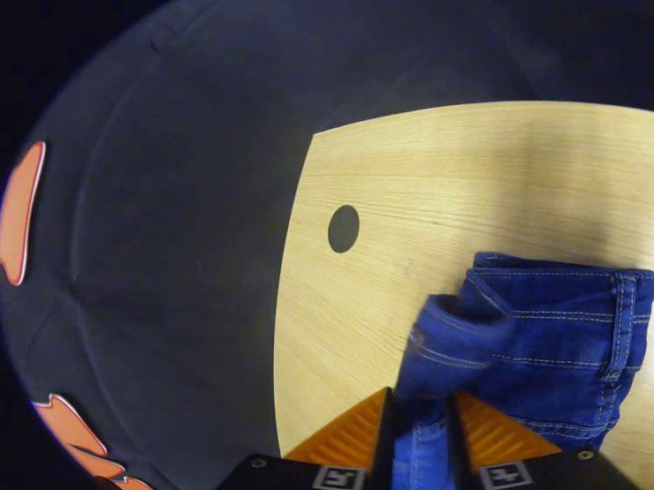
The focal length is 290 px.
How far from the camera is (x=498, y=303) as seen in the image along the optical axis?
0.13 metres

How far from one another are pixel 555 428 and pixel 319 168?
1.273ft

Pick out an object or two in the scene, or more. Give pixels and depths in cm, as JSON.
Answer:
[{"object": "jeans", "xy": [558, 328], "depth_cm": 10.6}]

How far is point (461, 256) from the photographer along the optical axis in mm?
182

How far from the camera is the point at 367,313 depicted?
0.847ft

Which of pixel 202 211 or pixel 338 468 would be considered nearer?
pixel 338 468

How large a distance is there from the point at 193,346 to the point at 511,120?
0.44 metres

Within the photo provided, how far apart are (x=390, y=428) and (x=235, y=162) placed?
1.127 feet

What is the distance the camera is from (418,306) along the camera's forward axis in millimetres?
208

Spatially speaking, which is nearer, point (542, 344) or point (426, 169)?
point (542, 344)

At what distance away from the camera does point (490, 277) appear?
144 mm

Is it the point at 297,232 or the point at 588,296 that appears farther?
the point at 297,232

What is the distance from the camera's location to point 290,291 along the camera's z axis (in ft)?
1.28

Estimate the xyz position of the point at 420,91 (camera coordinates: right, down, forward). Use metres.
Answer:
(0.133, -0.304, 0.400)

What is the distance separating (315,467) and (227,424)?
44.4cm

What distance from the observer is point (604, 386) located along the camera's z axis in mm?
74

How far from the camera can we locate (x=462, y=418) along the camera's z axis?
8.7 centimetres

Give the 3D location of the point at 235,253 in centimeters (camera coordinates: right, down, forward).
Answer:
(-12.2, 1.0, 36.1)
